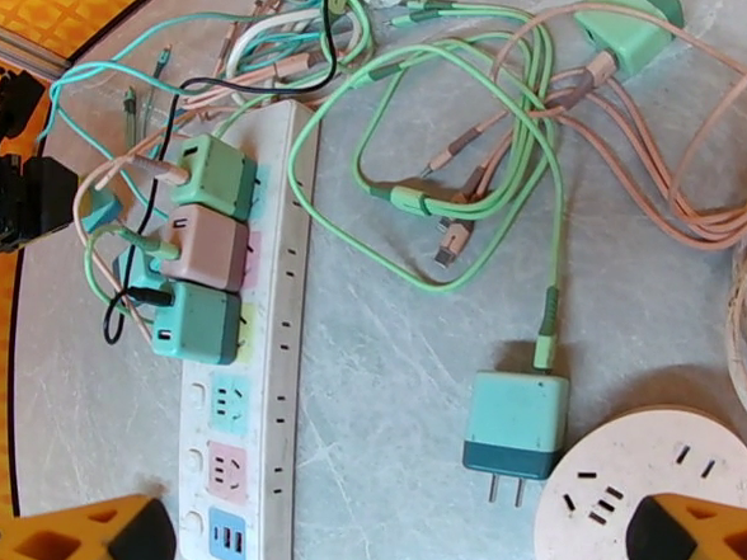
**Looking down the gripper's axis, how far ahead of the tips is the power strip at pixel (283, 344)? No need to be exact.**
0.18 m more.

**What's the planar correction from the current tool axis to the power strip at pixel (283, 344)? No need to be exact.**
Shift 0.07 m to the left and 0.10 m down.

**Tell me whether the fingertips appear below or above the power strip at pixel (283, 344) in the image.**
The fingertips appear below the power strip at pixel (283, 344) in the image.

